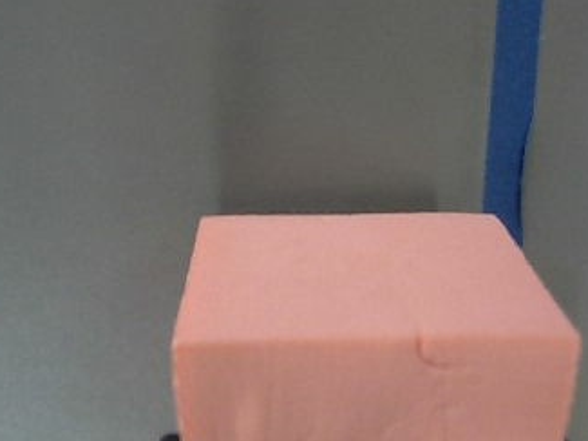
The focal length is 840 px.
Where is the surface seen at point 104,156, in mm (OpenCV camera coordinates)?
(-41, -14, 180)

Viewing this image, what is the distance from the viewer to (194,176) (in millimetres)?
182

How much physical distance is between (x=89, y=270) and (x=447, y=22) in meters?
0.095

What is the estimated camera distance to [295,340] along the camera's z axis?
12.1cm

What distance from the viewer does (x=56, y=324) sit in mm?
189

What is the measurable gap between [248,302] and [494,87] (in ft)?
0.270

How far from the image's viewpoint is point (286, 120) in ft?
0.592

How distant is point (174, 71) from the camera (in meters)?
0.177

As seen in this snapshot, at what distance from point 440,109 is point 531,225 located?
1.33 inches

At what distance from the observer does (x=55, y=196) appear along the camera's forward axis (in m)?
0.182

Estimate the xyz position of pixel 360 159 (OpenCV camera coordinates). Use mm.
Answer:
(15, -13, 183)

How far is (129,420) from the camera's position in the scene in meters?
0.195

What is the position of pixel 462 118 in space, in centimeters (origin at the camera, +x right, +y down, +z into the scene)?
(3.7, -2.2, 18.2)

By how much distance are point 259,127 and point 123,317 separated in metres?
0.052

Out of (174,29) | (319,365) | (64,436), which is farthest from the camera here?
(64,436)

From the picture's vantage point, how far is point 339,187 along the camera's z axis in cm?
18.4

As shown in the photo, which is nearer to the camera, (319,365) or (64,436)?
(319,365)

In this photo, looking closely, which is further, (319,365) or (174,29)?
(174,29)

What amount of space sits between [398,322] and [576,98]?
0.278 feet

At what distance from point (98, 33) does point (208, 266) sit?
0.063 m

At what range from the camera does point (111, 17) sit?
174 mm

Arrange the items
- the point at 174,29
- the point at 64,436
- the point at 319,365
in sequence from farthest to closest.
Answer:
the point at 64,436 → the point at 174,29 → the point at 319,365
